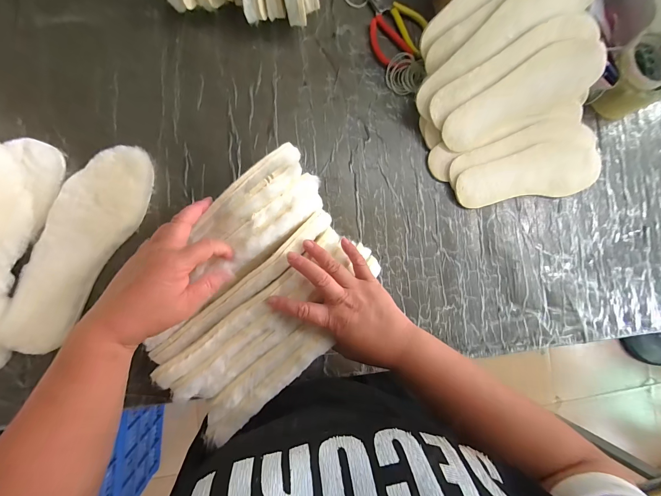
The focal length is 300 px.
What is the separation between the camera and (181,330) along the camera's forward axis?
347mm

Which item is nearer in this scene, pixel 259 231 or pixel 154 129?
pixel 259 231

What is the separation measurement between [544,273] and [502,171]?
18.3cm

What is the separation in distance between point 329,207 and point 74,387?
1.134 feet

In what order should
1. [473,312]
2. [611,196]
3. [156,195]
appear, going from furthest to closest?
[611,196] → [473,312] → [156,195]

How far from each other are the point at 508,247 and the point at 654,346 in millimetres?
1489

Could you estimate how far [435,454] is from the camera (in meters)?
0.216

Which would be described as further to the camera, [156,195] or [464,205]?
[464,205]

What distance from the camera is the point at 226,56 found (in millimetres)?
447

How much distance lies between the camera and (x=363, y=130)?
0.474 meters

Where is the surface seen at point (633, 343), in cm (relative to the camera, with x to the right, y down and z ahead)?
(132.1, 41.7, 130.4)

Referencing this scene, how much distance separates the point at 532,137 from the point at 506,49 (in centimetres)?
14.1

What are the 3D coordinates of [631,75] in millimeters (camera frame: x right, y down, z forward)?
(465, -266, 461)

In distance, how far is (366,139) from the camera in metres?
0.474

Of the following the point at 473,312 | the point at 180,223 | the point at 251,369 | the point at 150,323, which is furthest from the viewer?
the point at 473,312

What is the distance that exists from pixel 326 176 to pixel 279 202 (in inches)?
5.18

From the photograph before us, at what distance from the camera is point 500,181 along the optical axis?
48.7cm

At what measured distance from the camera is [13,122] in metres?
0.393

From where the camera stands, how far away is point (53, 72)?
403mm

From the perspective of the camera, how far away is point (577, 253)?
0.505 meters

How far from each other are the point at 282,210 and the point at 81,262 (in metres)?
0.262

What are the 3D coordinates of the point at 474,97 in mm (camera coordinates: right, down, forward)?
(216, -225, 446)

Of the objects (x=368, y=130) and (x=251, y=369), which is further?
(x=368, y=130)
